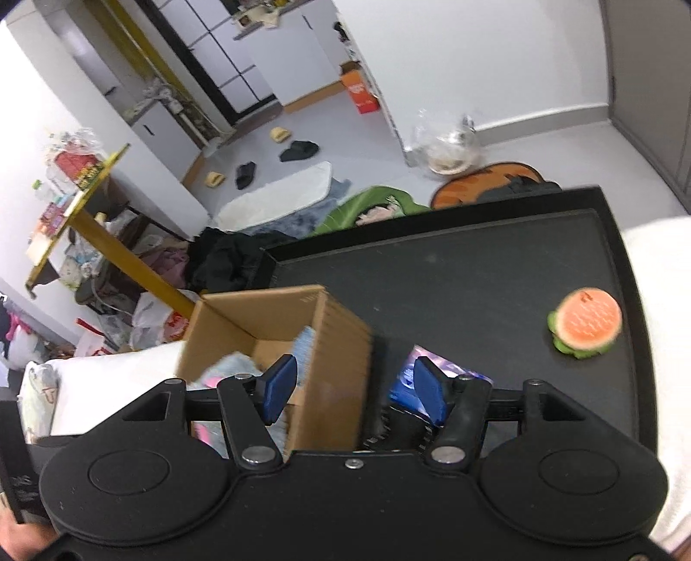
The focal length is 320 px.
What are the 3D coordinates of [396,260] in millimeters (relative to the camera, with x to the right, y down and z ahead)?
(45, -28, 347)

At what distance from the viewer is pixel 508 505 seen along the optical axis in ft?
0.13

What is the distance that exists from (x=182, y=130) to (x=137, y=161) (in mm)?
1299

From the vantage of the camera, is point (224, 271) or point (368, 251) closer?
point (368, 251)

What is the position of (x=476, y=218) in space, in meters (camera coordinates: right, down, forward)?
(0.125, -0.070, 0.311)

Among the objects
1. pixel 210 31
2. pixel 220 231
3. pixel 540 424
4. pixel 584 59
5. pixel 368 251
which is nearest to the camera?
pixel 540 424

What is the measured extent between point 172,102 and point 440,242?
2794 mm

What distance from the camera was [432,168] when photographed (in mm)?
1035

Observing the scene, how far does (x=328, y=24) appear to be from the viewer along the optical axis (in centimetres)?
154.7

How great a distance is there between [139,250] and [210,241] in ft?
1.23

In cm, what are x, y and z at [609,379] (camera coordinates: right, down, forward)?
(20.5, 7.5, 19.1)

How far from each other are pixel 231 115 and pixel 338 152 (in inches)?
69.86

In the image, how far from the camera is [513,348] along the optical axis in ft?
0.80

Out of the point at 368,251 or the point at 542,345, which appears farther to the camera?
the point at 368,251

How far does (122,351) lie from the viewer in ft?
3.62

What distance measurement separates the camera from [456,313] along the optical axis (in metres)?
0.29

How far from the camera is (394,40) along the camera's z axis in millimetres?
782

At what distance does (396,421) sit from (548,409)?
0.18 m

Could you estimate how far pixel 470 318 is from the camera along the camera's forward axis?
277 mm

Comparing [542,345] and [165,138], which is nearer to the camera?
[542,345]

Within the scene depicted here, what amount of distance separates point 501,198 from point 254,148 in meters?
2.08

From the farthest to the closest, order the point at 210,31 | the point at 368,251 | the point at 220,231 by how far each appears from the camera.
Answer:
the point at 210,31 → the point at 220,231 → the point at 368,251

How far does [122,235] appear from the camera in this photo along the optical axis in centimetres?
111.0
